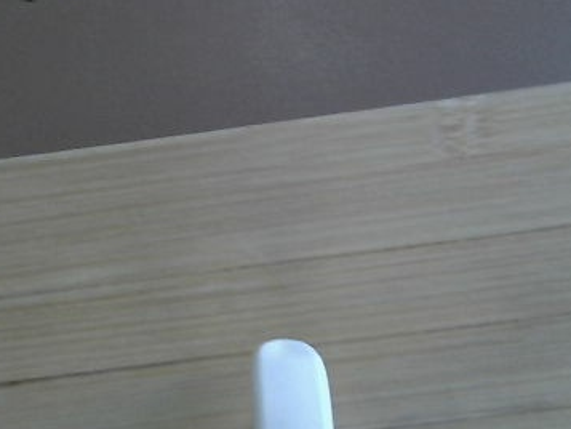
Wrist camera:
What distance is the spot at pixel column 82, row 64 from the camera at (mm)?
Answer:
Estimated at 231 mm.
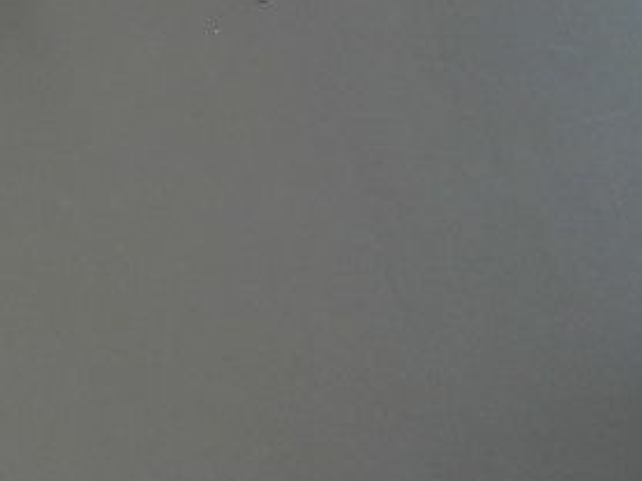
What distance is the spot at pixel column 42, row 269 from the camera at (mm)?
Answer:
Estimated at 382 mm.
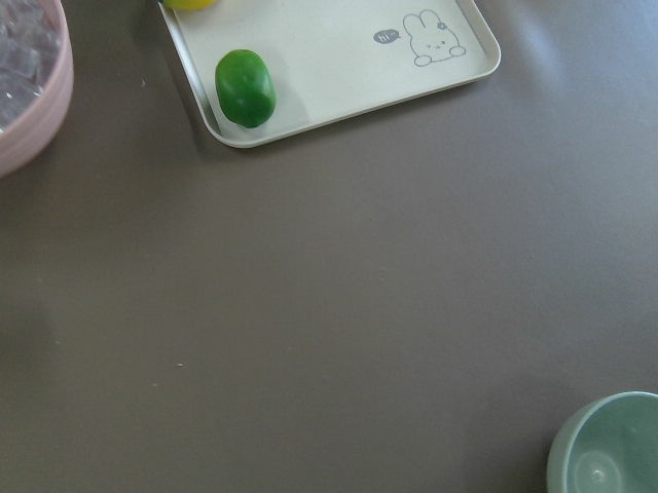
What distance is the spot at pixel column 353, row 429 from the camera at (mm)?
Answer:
Estimated at 366 mm.
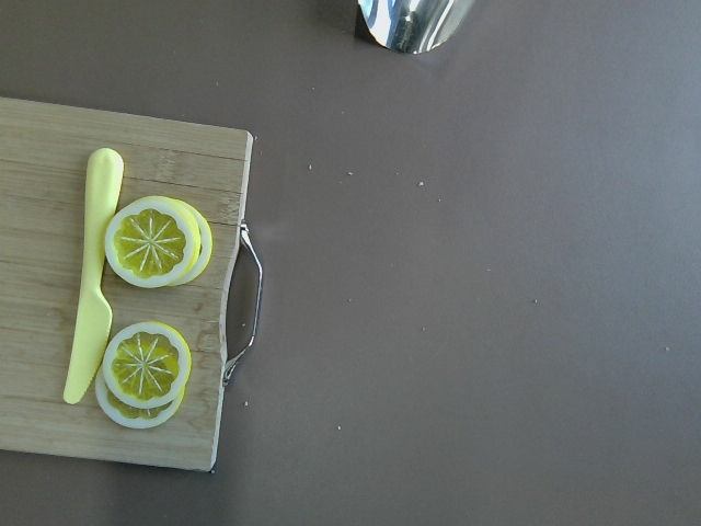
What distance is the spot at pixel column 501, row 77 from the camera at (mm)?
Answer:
Estimated at 362 mm.
